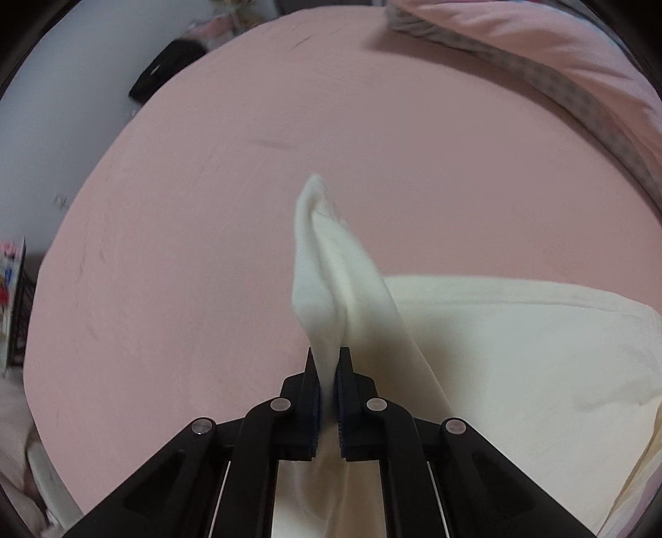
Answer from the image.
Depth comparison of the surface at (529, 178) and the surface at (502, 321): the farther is the surface at (529, 178).
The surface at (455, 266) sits 157 millimeters from the camera.
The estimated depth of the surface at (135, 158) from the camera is 294 millimeters.
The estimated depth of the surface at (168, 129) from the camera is 298 millimeters.
